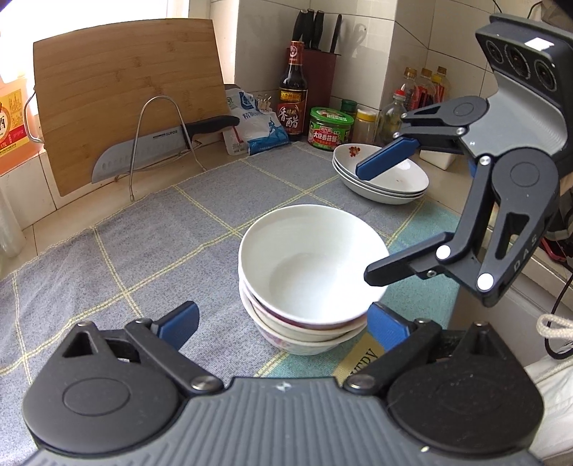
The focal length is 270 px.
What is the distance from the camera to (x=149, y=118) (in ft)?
1.18

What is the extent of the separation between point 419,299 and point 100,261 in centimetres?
38.7

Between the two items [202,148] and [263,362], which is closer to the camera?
[263,362]

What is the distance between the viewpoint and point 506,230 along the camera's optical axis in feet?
0.29

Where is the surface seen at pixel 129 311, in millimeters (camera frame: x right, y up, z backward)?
(-155, -70, -229)

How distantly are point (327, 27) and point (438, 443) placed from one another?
796mm

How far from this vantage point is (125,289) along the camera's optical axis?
250 mm

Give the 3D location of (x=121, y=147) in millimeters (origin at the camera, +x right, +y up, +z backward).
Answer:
(-246, 142, -333)

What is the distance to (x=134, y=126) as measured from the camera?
0.34 m

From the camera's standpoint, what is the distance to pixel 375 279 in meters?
0.14

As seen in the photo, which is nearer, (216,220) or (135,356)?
(135,356)

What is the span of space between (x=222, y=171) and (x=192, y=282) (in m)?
0.26

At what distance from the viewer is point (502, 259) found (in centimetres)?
8.7

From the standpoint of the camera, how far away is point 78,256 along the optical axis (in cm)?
26.9

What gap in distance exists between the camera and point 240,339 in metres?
0.23

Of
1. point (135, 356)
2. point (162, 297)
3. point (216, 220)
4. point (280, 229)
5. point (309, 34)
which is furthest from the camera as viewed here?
point (309, 34)

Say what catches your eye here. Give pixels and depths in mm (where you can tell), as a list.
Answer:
- tan bamboo cutting board [125, 93]: 318 mm
- gray cloth [143, 251]: 293 mm
- stacked white ceramic bowls [312, 265]: 231 mm
- grey woven cloth mat [143, 229]: 323 mm
- bare metal wire stand [139, 122]

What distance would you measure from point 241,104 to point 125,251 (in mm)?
393
